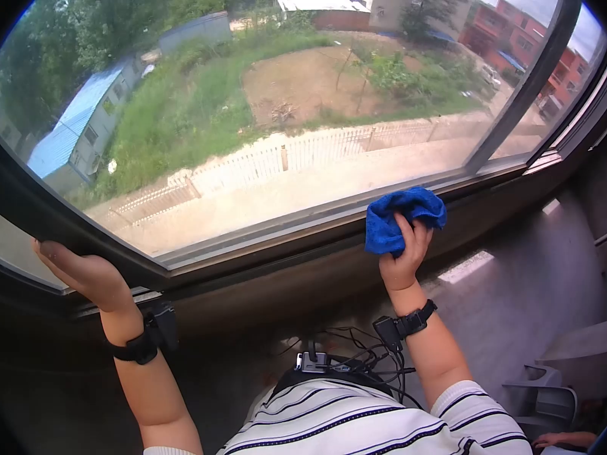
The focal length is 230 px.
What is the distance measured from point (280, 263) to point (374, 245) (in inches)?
6.12

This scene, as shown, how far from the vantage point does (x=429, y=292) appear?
1436 millimetres

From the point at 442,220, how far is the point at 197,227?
45.3 cm

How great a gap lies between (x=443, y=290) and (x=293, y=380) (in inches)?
57.17

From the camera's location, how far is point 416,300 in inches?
13.58

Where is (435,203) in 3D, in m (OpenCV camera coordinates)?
(0.188, -0.036, 0.297)

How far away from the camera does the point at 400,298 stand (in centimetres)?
35.5

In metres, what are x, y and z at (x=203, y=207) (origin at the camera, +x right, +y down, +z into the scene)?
(-0.206, -0.043, 0.452)

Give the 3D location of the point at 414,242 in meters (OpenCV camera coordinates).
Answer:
(0.165, 0.022, 0.320)

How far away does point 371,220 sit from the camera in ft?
1.033

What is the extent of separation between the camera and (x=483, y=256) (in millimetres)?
1538

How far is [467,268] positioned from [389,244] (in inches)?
65.85

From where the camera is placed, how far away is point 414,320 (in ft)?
1.087

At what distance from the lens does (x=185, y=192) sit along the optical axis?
541.6 cm

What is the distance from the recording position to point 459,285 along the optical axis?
55.75 inches

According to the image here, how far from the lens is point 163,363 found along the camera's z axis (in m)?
0.235
